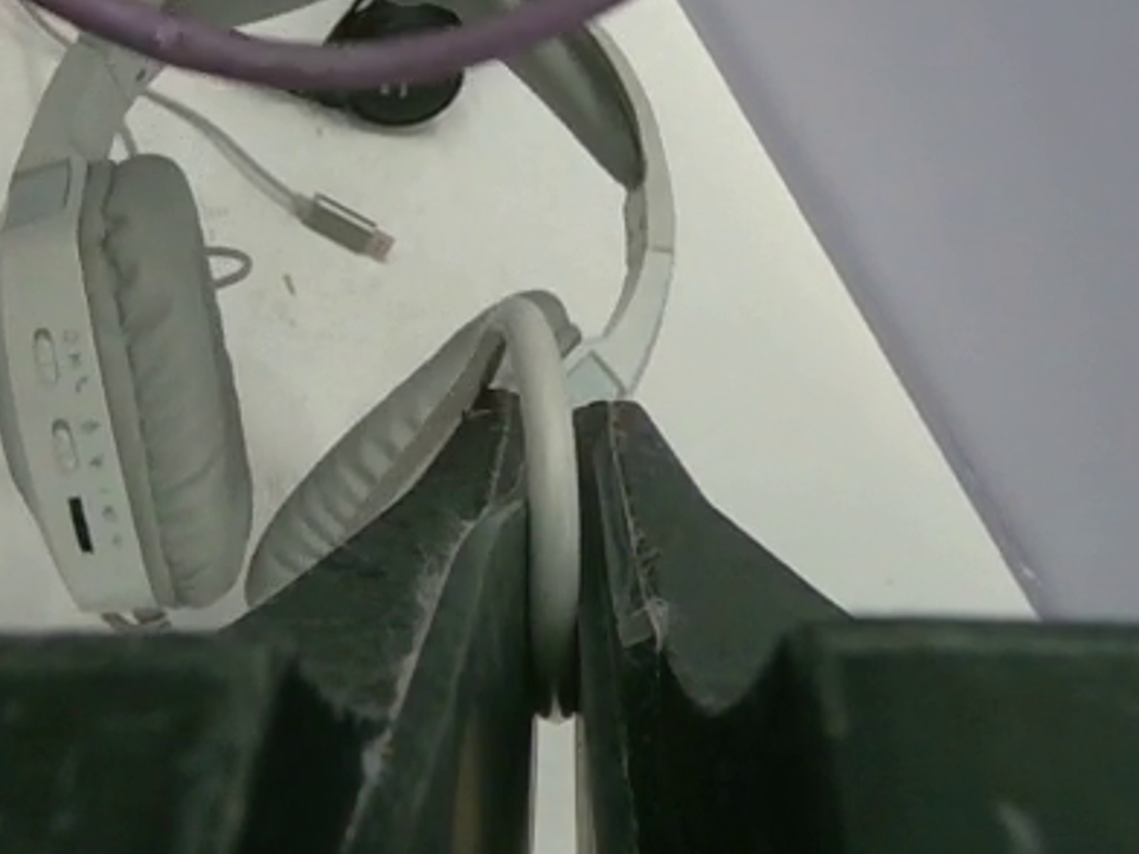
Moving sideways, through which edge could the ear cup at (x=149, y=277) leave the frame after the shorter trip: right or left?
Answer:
left
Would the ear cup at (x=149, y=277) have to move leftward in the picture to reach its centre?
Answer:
no
